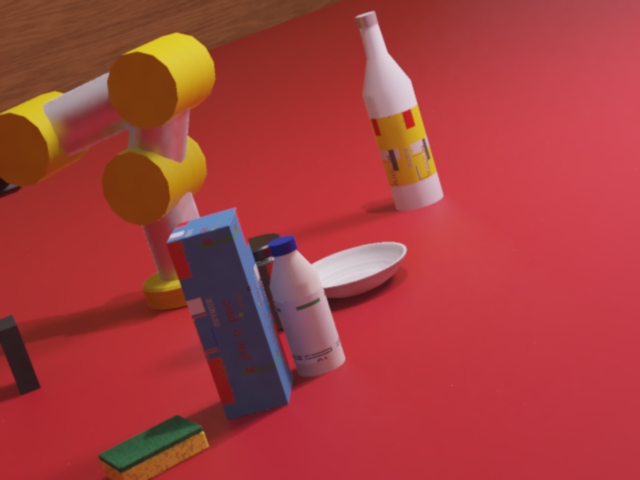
Euclidean the bottle @ (397, 124)–the box @ (231, 313)	68 cm
Euclidean the spot at pixel (44, 138)–the spot at pixel (273, 342)	58 cm
Euclidean the sponge @ (154, 450)–the spot at pixel (3, 337)	45 cm
Euclidean the spot at pixel (211, 44)–the spot at pixel (201, 363)	413 cm
Euclidean the spot at pixel (341, 16)–the spot at pixel (193, 436)	407 cm
deeper object, the sponge @ (154, 450) vs the bottle @ (397, 124)	The bottle
lens-to-spot at pixel (193, 436) distance	129 cm
depth reading for the box @ (231, 313)	133 cm
